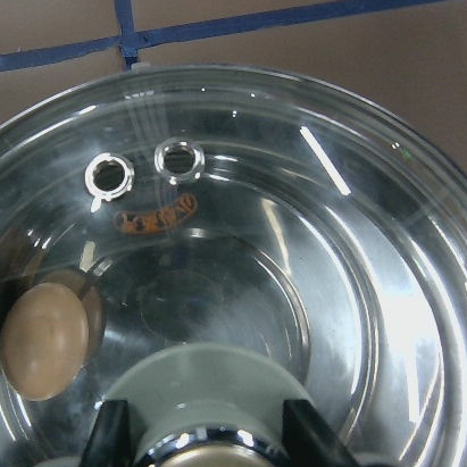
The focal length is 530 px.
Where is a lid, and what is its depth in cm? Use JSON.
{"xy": [345, 226], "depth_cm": 23.7}
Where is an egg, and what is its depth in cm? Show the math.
Location: (41, 341)
Edges: (44, 283), (44, 400)
Apparent size = 400 - 283 = 117 px
Real size: about 5.6 cm
Distance = focal length * real size / apparent size = 530 * 5.6 / 117 = 25.4 cm
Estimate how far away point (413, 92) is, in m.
0.317
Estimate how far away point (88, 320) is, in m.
0.263
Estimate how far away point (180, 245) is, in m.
0.272
